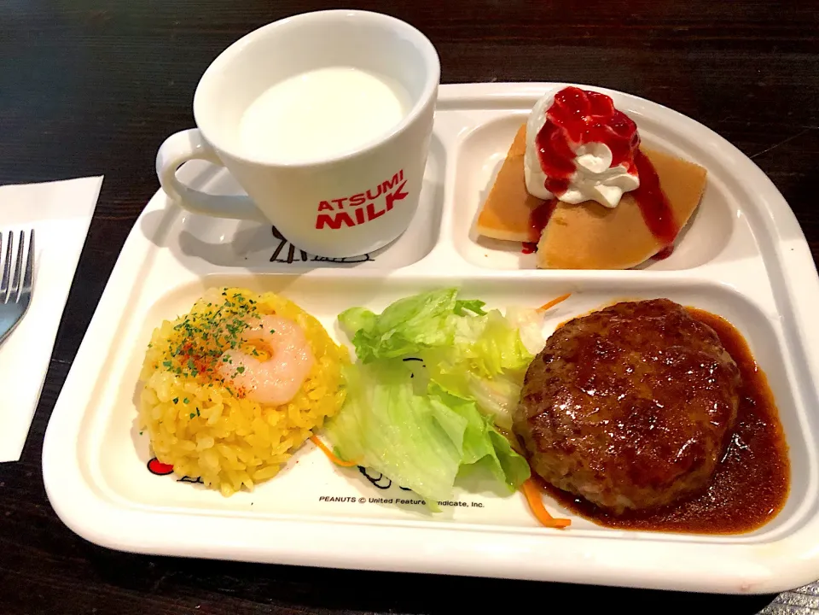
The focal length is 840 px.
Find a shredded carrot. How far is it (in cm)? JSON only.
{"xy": [540, 506], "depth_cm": 27.6}
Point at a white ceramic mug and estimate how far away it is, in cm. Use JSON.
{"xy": [322, 184], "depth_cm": 29.1}
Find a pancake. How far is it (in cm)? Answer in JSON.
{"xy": [587, 219], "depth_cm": 33.3}
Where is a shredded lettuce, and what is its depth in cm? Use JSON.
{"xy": [434, 390], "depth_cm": 29.9}
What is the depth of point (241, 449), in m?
0.285
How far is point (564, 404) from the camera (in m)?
0.275
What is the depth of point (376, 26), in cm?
32.0
